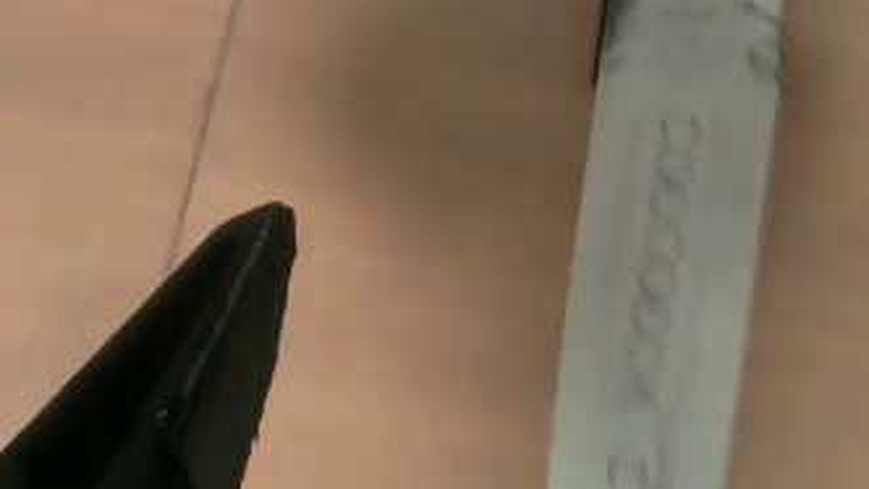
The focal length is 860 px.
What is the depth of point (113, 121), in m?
0.21
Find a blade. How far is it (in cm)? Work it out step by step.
Position in the image: (673, 283)
Edges: (570, 297), (744, 319)
Size in the image = √((744 - 570)² + (319 - 297)²) = 175 px
Physical size ≈ 3.9 cm
Depth = focal length · physical size / size in the image = 860 · 3.9 / 175 = 19.2 cm
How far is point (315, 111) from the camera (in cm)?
20.8
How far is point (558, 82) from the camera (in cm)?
21.1
